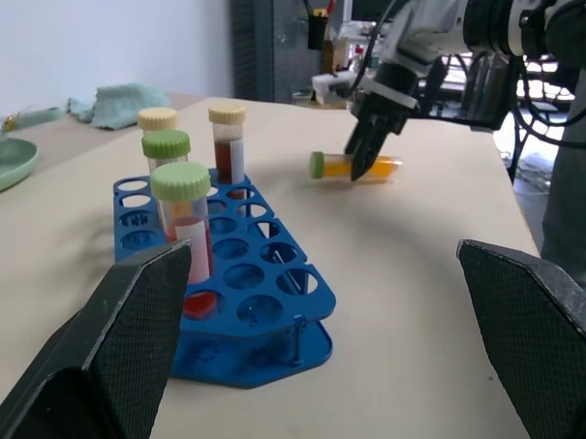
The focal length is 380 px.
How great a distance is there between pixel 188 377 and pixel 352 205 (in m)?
0.27

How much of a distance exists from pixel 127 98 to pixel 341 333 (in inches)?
24.10

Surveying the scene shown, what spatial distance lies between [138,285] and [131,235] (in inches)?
9.75

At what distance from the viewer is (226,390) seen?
0.23m

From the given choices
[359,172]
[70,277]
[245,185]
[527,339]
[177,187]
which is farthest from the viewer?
[359,172]

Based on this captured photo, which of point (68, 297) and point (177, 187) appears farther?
point (68, 297)

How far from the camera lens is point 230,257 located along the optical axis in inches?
11.34

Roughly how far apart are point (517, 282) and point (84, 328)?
0.08m

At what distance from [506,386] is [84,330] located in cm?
8.3

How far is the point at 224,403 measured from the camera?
222mm

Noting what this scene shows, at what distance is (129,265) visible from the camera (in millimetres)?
76

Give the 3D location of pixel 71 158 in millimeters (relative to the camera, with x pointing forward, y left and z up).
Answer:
(552, 324, 89)

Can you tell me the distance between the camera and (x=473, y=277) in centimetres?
9.6

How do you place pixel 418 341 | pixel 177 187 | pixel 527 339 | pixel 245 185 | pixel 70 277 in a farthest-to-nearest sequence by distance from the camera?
pixel 245 185 → pixel 70 277 → pixel 418 341 → pixel 177 187 → pixel 527 339

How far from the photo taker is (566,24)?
0.931 feet

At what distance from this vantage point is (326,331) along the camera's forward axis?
10.43 inches

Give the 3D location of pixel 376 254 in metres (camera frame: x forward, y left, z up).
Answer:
(0.360, -0.078, -0.033)

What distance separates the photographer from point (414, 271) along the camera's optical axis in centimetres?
33.8

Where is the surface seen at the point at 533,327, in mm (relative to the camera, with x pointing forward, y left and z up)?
(71, -45, -20)

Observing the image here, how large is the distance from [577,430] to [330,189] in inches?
16.25

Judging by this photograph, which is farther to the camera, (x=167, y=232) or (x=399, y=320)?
(x=399, y=320)

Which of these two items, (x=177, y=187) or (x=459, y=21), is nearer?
(x=177, y=187)

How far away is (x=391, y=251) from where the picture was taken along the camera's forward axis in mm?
364
